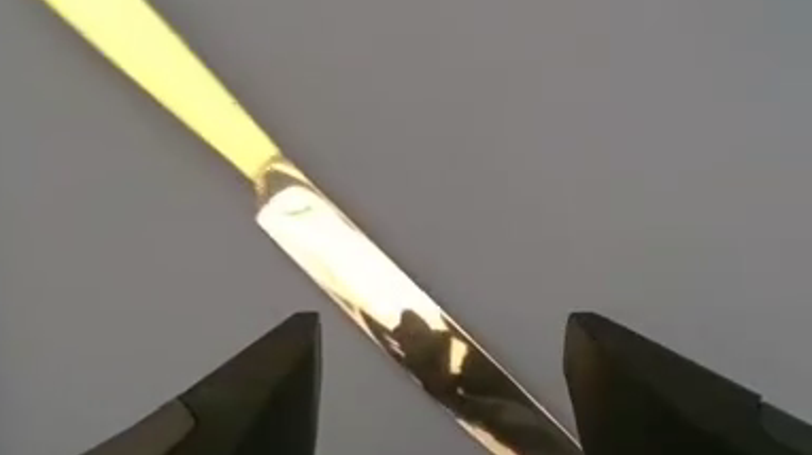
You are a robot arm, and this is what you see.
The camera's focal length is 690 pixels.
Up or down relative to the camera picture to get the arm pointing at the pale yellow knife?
up
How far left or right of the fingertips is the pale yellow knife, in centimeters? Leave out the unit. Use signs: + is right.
-4.0
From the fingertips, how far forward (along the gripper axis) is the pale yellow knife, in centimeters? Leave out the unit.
7.0
